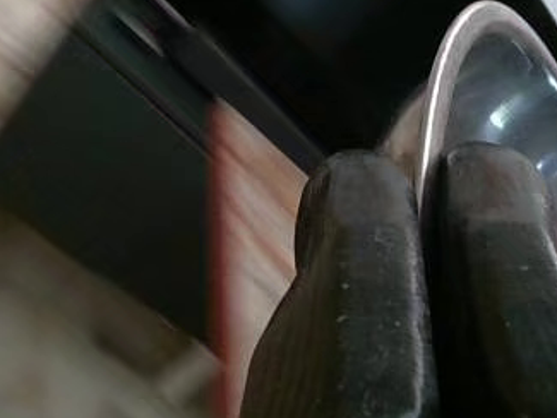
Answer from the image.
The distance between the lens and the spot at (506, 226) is 7.2 cm.
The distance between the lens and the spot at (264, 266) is 54.3 cm.
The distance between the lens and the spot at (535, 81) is 19.4 cm.
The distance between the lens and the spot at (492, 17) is 15.9 cm.
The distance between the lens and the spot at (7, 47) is 44.5 cm.
